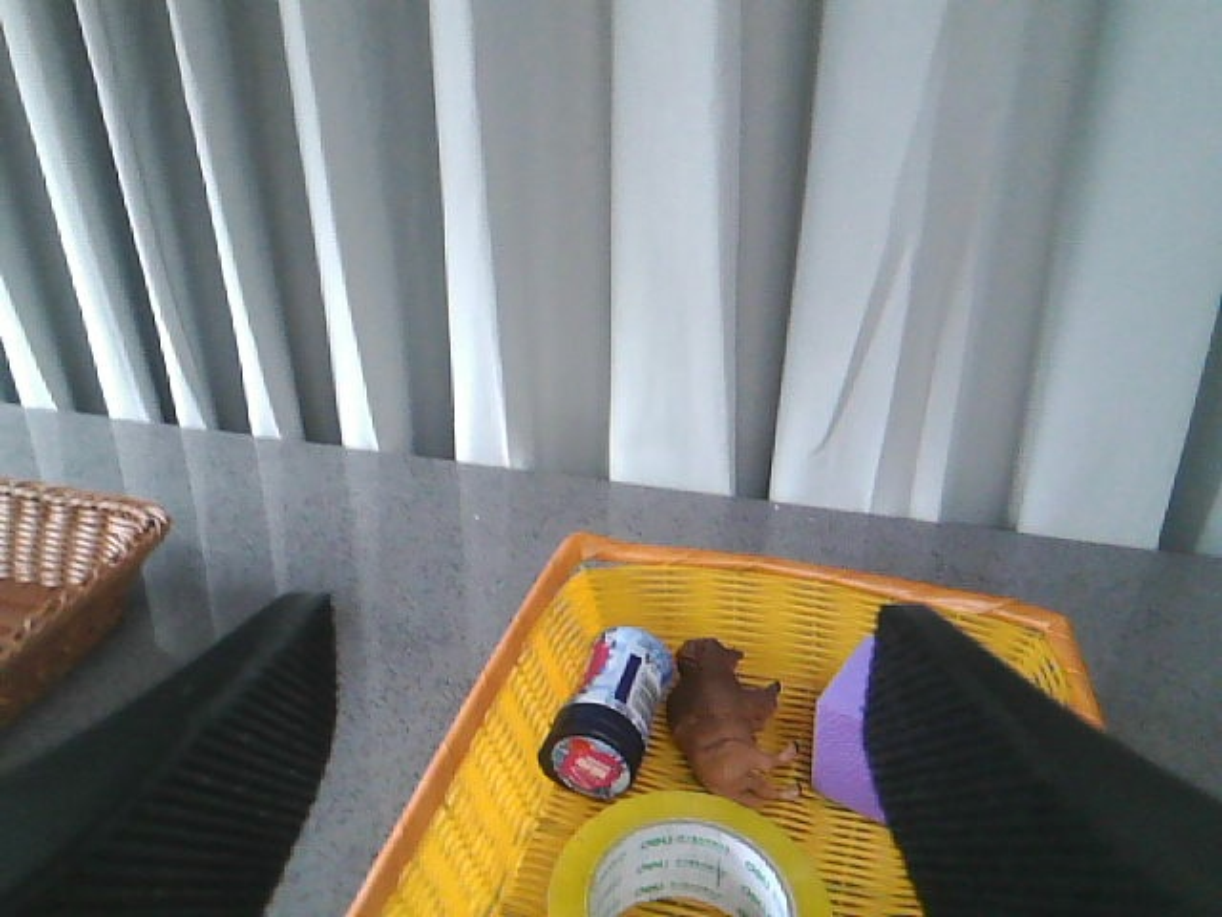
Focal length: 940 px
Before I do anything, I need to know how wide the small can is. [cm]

roughly 4.1 cm

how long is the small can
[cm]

roughly 8.5 cm

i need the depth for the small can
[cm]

roughly 44.9 cm

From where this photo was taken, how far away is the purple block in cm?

roughly 45.4 cm

